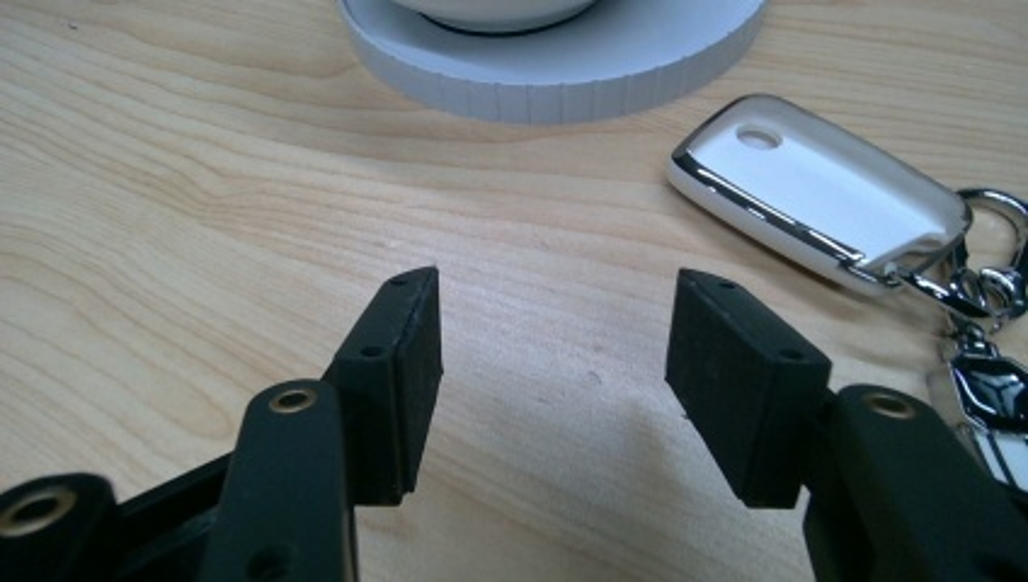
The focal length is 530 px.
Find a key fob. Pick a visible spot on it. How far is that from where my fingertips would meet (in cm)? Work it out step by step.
Where the fingertips would meet: pixel (554, 321), depth ≈ 11.2 cm
Key fob: pixel (784, 175), depth ≈ 13.8 cm
Forward = object depth - fingertip depth = 13.8 - 11.2 = 2.6 cm
Right of the fingertips ≈ 6.2 cm
Down from the fingertips ≈ -3.7 cm
Straight-line distance = √(forward² + right² + down²) = √(2.6² + 6.2² + (-3.7)²) = 7.7 cm
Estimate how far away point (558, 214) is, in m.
0.153
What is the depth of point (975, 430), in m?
0.106
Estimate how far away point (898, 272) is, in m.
0.124
